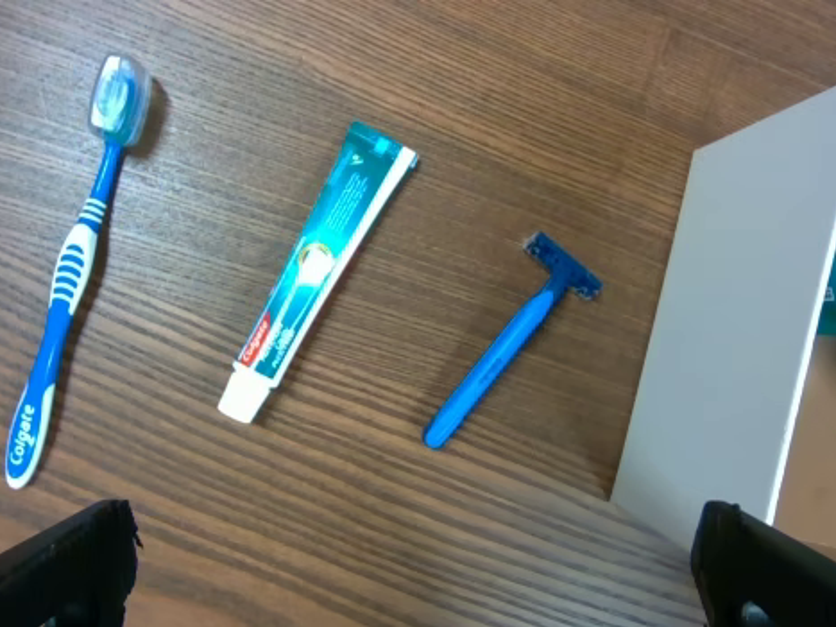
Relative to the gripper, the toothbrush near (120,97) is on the left.
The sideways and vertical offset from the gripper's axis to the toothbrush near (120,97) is 0.121 metres to the left and 0.052 metres up.
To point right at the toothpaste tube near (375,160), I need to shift 0.019 metres to the left and 0.023 metres up.
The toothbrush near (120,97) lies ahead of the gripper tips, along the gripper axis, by 0.181 metres.
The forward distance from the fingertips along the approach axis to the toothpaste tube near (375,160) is 0.197 metres.
